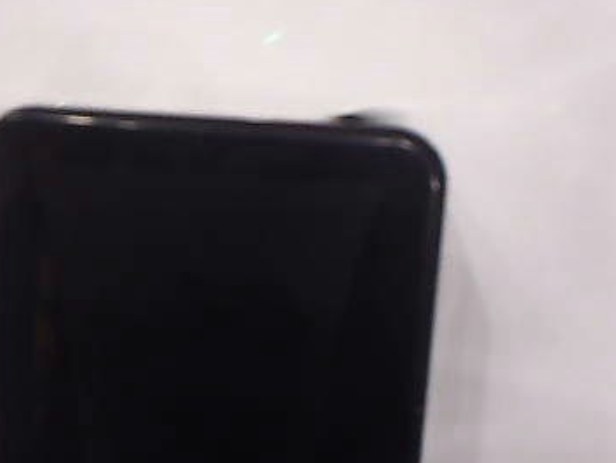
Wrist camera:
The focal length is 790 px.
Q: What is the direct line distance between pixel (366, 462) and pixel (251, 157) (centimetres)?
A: 3.6
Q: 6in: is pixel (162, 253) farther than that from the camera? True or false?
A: false
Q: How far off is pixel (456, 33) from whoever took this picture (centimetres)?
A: 11.3
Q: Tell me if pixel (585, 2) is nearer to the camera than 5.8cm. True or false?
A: false
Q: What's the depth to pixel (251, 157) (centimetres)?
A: 8.5
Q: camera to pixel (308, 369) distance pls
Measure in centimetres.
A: 8.5
